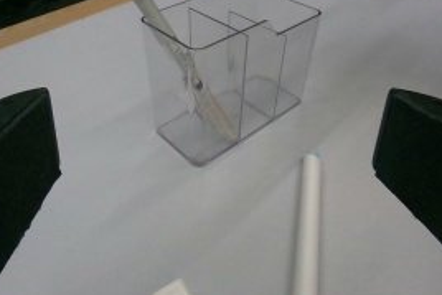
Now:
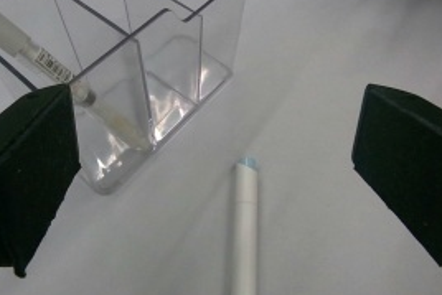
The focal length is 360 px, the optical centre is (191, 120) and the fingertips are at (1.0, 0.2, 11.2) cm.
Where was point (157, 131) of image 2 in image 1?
[241, 129]
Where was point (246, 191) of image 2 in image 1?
[312, 171]
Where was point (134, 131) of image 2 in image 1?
[226, 121]
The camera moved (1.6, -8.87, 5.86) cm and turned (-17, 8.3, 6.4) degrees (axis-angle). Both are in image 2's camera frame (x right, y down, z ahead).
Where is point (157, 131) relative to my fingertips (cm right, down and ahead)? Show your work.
Same point in image 1: (241, 129)
Lens distortion: small
Corrected for the turn = (241, 129) rotated by (17, -8.3, -6.4) degrees = (184, 17)
Disparity in y = 17 - 131 = -114 px
Pixels from centre = 17 - 120 = -103 px
Depth = (focal length × move down - pixels from centre × move ahead) / disparity = (360 × (-8.87) - (-103) × 5.86) / (-114) = (-3193.2 - (-603.58)) / (-114) = -2589.62 / (-114) = 22.7 cm
Right of the camera = (x - centre x) × depth / focal length = (157 - 191) × 22.7 / 360 = -2.1 cm
Down from the camera = (y - centre y) × depth / focal length = (131 - 120) × 22.7 / 360 = 0.7 cm
From the fingertips = (right, down, depth) - fingertips = (-2.1, 0.7, 22.7) - (1.0, 0.2, 11.2) = (-3.1, 0.5, 11.5) cm
Is that point where the fingertips would close? no
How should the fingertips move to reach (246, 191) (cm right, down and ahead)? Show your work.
Same point in image 1: (312, 171)
Lens distortion: small
Corrected for the turn = (312, 171) rotated by (17, -8.3, -6.4) degrees = (256, 53)
Disparity in y = 53 - 191 = -138 px
Pixels from centre = 53 - 120 = -67 px
Depth = (focal length × move down - pixels from centre × move ahead) / disparity = (360 × (-8.87) - (-67) × 5.86) / (-138) = (-3193.2 - (-392.62)) / (-138) = -2800.58 / (-138) = 20.3 cm
Right of the camera = (x - centre x) × depth / focal length = (246 - 191) × 20.3 / 360 = 3.1 cm
Down from the camera = (y - centre y) × depth / focal length = (191 - 120) × 20.3 / 360 = 4.0 cm
From the fingertips = (right, down, depth) - fingertips = (3.1, 4.0, 20.3) - (1.0, 0.2, 11.2) = (2.1, 3.8, 9.1) cm
Is that point where the fingertips would close? no
